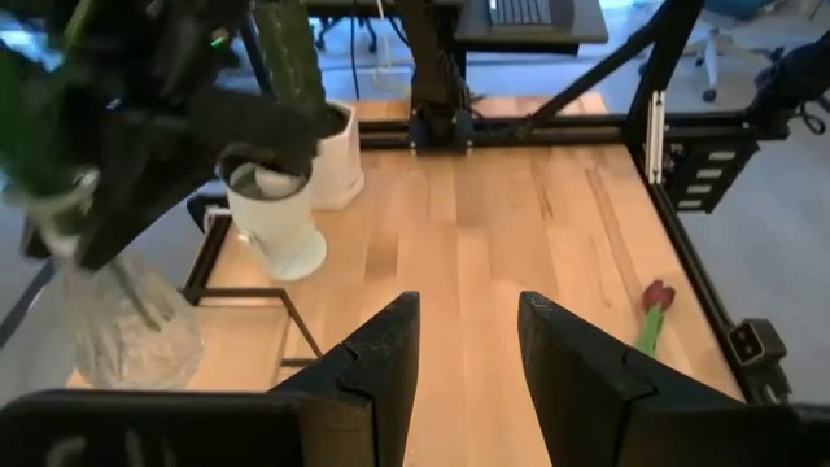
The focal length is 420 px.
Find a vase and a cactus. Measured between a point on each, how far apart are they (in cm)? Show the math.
Vase: pixel (134, 319), depth ~ 23.7 cm
Cactus: pixel (289, 40), depth ~ 52.9 cm
Gap in the image plane ~ 29.6 cm
Depth gap = 52.9 - 23.7 = 29.2 cm
Total distance = sqrt(gap in the image plane**2 + depth gap**2) = sqrt(29.6**2 + 29.2**2) = 41.6 cm
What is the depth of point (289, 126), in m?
0.205
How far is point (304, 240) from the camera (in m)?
0.617
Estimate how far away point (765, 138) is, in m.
0.796
